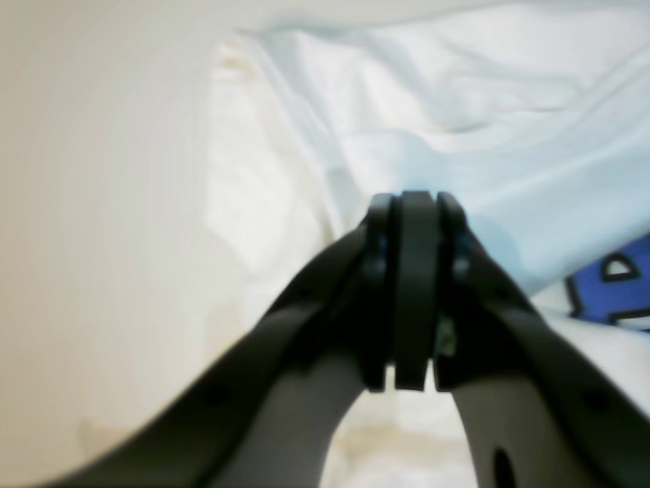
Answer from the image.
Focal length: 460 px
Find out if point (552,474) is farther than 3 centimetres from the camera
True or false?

True

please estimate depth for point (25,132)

About 24.0 centimetres

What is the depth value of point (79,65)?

About 23.1 centimetres

